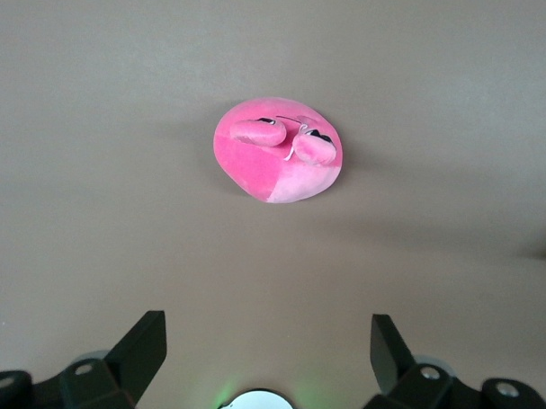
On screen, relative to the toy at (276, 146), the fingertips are lower.
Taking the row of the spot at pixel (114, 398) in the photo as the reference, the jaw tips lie above it.
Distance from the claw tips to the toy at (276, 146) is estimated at 286 mm.
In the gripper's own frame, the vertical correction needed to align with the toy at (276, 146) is 108 mm up.
